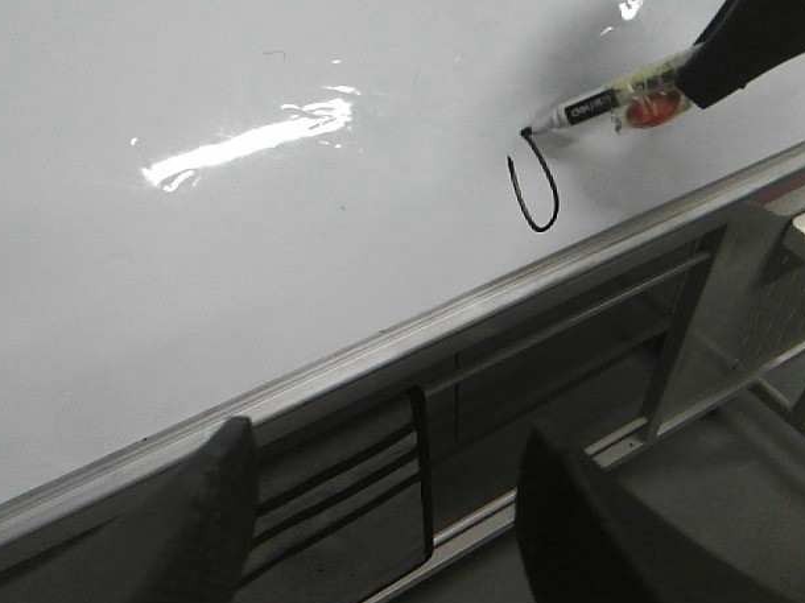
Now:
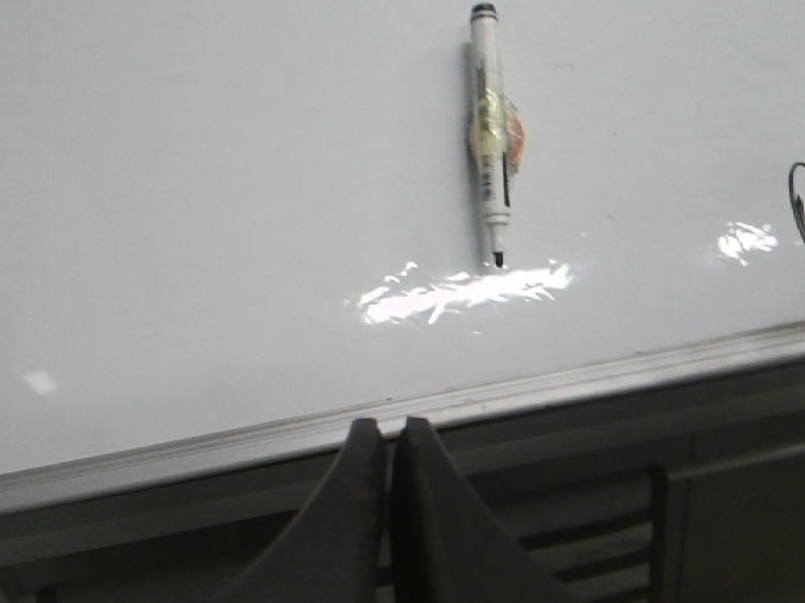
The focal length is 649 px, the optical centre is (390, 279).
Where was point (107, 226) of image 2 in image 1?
out of view
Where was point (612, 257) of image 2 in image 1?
[349, 246]
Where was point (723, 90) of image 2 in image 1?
[436, 56]
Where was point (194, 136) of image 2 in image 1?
out of view
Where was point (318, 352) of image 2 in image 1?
[51, 413]
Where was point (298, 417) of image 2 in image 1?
[44, 482]
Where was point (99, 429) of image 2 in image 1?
out of view
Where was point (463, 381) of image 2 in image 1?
[219, 400]
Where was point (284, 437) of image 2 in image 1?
[33, 507]
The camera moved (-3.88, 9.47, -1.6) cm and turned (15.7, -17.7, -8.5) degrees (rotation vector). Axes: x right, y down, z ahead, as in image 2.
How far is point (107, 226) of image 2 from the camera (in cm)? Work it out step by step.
In image 1: out of view, so can't triangulate
Estimated depth ~ 33.7 cm
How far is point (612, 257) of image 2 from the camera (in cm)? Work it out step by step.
In image 1: (349, 246)
Lens distortion: small
Corrected for the turn = (349, 246) rotated by (-15.7, 17.7, 8.5) degrees = (547, 438)
Shift in y = 438 - 257 = 181 px
Pixels from centre = 438 - 279 = 159 px
Depth = (focal length * move down - pixels from centre * move ahead) / shift = (649 * 9.47 - 159 * (-1.6)) / 181 = (6146.03 - (-254.4)) / 181 = 6400.43 / 181 = 35.4 cm
